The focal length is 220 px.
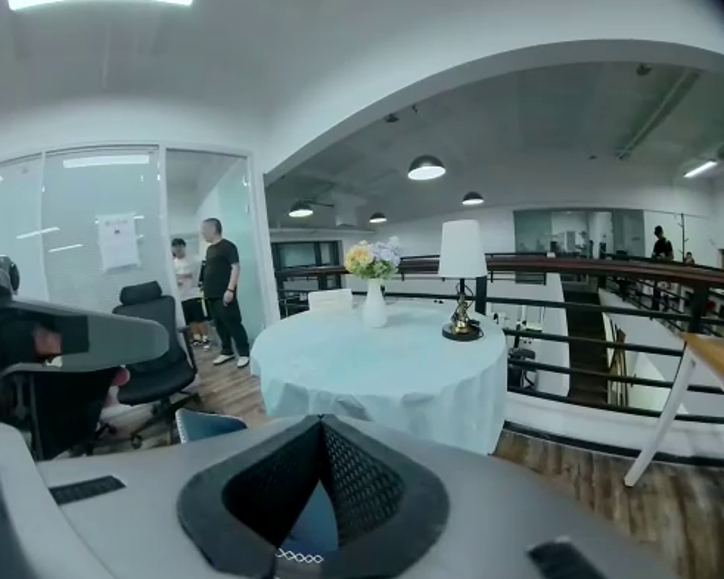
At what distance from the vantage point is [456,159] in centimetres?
467.8

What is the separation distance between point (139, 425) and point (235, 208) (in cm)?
244.8

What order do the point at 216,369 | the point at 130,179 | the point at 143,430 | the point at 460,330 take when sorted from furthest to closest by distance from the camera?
the point at 216,369 → the point at 130,179 → the point at 143,430 → the point at 460,330

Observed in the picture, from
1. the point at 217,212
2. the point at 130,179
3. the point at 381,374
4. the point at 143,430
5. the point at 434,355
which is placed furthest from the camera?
the point at 217,212

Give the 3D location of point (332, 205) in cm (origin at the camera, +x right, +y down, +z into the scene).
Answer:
(-68.6, -208.3, 531.4)

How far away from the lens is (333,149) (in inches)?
157.29

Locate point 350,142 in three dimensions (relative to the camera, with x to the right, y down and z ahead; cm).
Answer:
(-14.3, -276.8, 380.6)

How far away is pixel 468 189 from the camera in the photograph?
509.0 cm

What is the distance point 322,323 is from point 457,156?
528.3cm

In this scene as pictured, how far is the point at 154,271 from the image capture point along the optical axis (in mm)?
1377

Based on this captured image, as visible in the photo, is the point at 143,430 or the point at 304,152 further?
the point at 304,152

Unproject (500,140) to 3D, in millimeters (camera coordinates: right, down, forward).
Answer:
(2831, -2937, 3773)

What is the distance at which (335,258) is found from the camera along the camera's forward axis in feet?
21.508

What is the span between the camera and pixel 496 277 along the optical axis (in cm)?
608.7

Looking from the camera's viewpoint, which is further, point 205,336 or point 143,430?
point 205,336

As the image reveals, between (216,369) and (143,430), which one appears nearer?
(143,430)

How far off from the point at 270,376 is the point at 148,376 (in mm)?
1329

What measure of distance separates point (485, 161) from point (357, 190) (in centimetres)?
322.3

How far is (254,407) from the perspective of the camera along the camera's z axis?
1.459 m

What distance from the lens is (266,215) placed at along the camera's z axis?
226.2 cm

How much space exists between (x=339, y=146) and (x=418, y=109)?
1607 millimetres

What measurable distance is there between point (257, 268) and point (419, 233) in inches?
197.09

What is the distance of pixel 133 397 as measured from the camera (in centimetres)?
78.8
